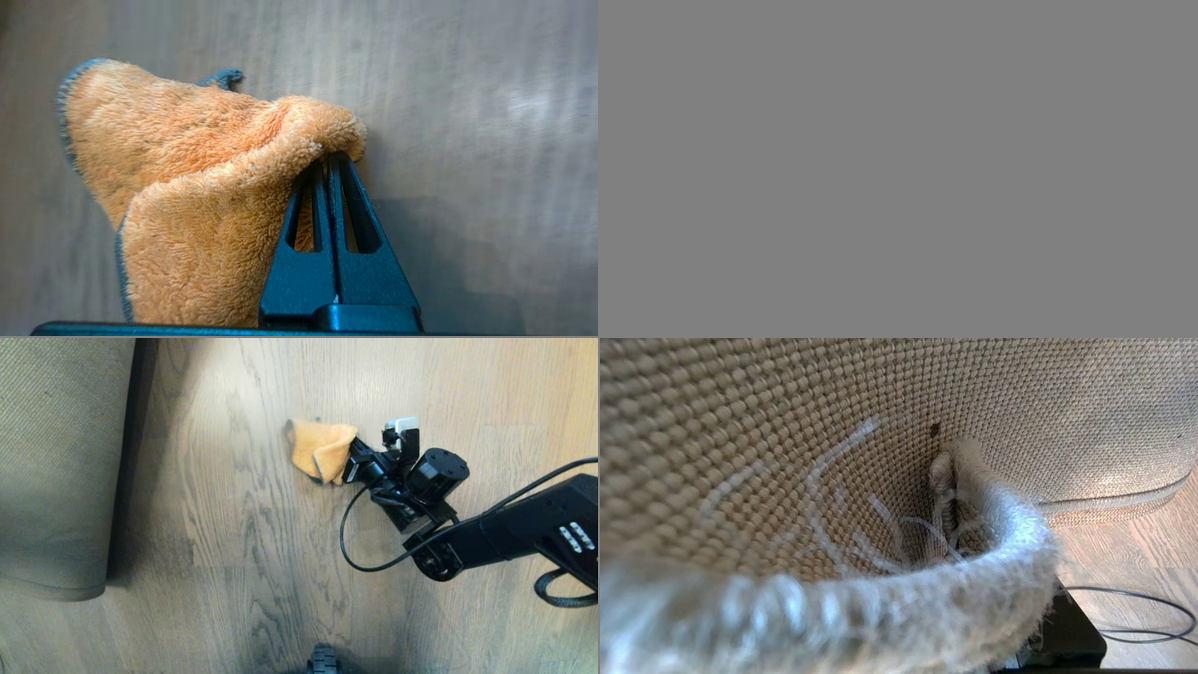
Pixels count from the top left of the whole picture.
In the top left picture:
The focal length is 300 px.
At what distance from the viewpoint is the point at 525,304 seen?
0.132 meters

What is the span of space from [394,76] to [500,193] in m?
0.076

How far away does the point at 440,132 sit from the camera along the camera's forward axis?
0.147m

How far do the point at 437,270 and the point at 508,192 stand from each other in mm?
50

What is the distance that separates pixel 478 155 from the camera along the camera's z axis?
0.139 metres

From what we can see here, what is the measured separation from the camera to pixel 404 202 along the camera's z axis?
0.512 feet

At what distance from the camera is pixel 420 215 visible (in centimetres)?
15.2

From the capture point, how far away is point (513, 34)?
0.427 ft

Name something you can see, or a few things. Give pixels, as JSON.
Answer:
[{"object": "cloth", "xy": [186, 164]}]

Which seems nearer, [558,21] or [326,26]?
[558,21]

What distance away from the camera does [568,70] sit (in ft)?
0.398

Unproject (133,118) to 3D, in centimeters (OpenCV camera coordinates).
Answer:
(-9.7, -2.9, 17.4)

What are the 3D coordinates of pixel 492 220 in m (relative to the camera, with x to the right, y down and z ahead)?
(0.088, 0.024, 0.137)

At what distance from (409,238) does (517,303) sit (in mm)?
53

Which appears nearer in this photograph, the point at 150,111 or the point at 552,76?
the point at 552,76

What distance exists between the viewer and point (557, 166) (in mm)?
124

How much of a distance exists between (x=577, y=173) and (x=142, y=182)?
0.209m
